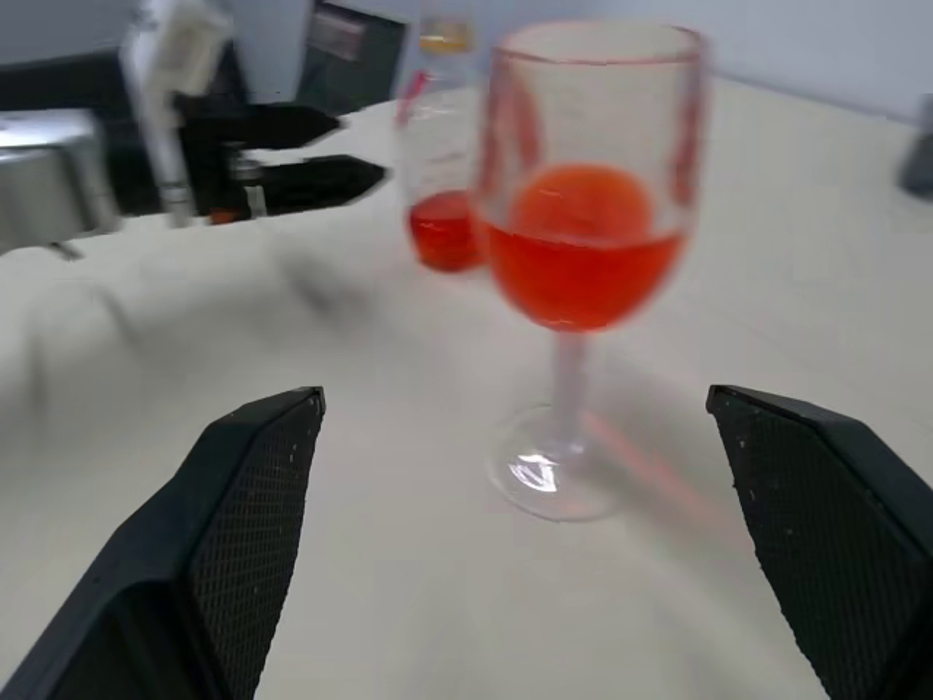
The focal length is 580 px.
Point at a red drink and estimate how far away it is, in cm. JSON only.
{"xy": [442, 222], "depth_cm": 37.2}
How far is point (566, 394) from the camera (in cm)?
26.6
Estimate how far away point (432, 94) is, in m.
0.330
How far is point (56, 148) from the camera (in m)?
0.268
